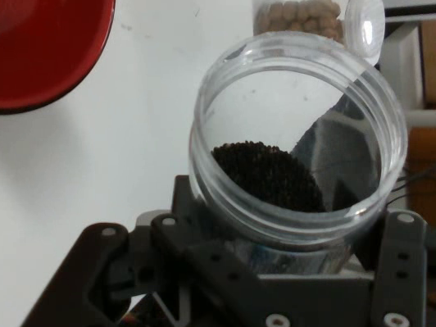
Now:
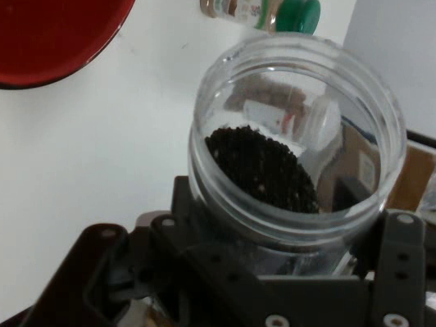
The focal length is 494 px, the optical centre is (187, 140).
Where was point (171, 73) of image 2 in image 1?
[194, 42]
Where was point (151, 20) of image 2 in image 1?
[153, 3]
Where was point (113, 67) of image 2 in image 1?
[135, 58]
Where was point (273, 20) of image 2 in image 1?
out of view
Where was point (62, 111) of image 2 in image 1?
[104, 114]
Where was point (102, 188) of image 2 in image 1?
[171, 169]
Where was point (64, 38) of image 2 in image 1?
[67, 50]
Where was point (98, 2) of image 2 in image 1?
[85, 6]
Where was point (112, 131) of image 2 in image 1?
[158, 115]
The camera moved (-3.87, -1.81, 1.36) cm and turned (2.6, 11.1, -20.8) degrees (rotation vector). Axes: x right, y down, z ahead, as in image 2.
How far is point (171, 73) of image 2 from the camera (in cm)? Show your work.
Match in image 1: (194, 42)
Lens distortion: small
Without the rotation = (194, 42) rotated by (-2.6, -11.1, 20.8) degrees = (130, 56)
Shift in x = 130 - 171 = -41 px
Pixels from centre = 130 - 187 = -57 px
Depth = (focal length × move right - pixels from centre × move ahead) / shift = (494 × (-3.87) - (-57) × 1.36) / (-41) = (-1911.78 - (-77.52)) / (-41) = -1834.26 / (-41) = 44.7 cm
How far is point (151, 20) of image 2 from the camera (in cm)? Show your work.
Match in image 1: (153, 3)
Lens distortion: small
Without the rotation = (153, 3) rotated by (-2.6, -11.1, 20.8) degrees = (106, 3)
Shift in x = 106 - 151 = -45 px
Pixels from centre = 106 - 187 = -81 px
Depth = (focal length × move right - pixels from centre × move ahead) / shift = (494 × (-3.87) - (-81) × 1.36) / (-45) = (-1911.78 - (-110.16)) / (-45) = -1801.62 / (-45) = 40.0 cm
